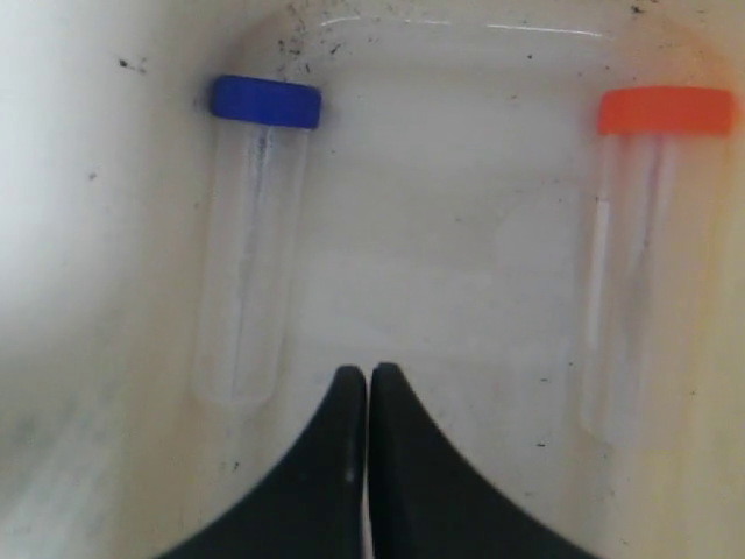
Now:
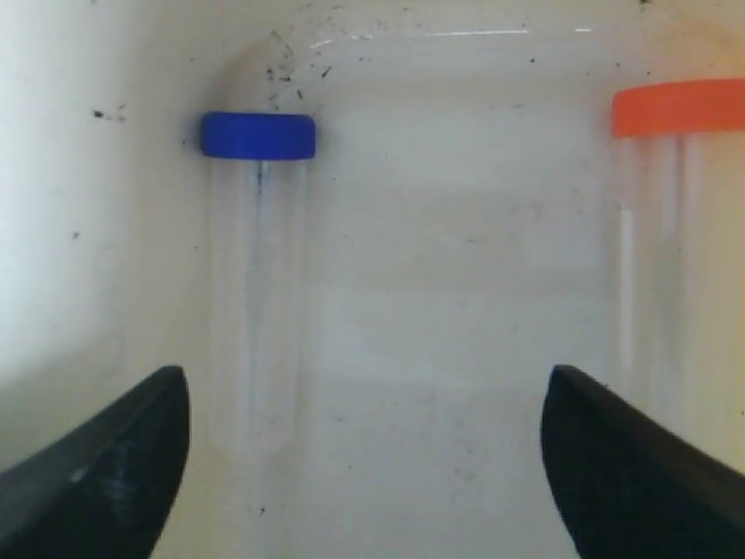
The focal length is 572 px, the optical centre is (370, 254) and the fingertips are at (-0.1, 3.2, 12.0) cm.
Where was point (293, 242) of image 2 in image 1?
[290, 208]
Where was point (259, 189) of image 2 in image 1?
[261, 154]
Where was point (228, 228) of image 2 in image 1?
[229, 190]
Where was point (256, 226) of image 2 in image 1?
[256, 189]
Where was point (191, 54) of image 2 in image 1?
[215, 15]
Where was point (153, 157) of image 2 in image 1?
[167, 113]
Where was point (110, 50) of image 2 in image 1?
[140, 3]
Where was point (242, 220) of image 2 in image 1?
[244, 182]
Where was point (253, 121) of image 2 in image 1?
[264, 87]
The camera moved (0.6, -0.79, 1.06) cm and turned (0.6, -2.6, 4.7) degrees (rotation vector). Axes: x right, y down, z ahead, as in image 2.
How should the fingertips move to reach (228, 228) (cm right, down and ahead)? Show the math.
In image 1: (229, 190)
Lens distortion: small
Without the rotation = (229, 190) rotated by (-0.6, 2.6, -4.7) degrees = (252, 207)
Parallax in x = 252 − 228 = 24 px
Pixels from centre = 252 − 370 = -118 px
Depth = (focal length × move right − pixels from centre × move ahead) / parallax = (572 × 0.6 − (-118) × 1.06) / 24 = (343.2 − (-125.08)) / 24 = 468.28 / 24 = 19.5 cm
Right of the camera = (x − centre x) × depth / focal length = (228 − 370) × 19.5 / 572 = -4.8 cm
Down from the camera = (y − centre y) × depth / focal length = (228 − 254) × 19.5 / 572 = -0.9 cm
From the fingertips = (right, down, depth) − fingertips = (-4.8, -0.9, 19.5) − (-0.1, 3.2, 12.0) = (-4.7, -4.1, 7.5) cm
Between the fingers? no
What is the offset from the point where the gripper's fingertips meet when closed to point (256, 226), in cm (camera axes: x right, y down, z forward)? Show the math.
In image 1: (256, 189)
Lens distortion: small
Without the rotation = (256, 189) rotated by (-0.6, 2.6, -4.7) degrees = (278, 204)
Parallax in x = 278 − 256 = 22 px
Pixels from centre = 278 − 370 = -92 px
Depth = (focal length × move right − pixels from centre × move ahead) / parallax = (572 × 0.6 − (-92) × 1.06) / 22 = (343.2 − (-97.52)) / 22 = 440.72 / 22 = 20.0 cm
Right of the camera = (x − centre x) × depth / focal length = (256 − 370) × 20.0 / 572 = -4.0 cm
Down from the camera = (y − centre y) × depth / focal length = (226 − 254) × 20.0 / 572 = -1.0 cm
From the fingertips = (right, down, depth) − fingertips = (-4.0, -1.0, 20.0) − (-0.1, 3.2, 12.0) = (-3.9, -4.2, 8.0) cm
Between the fingers? no
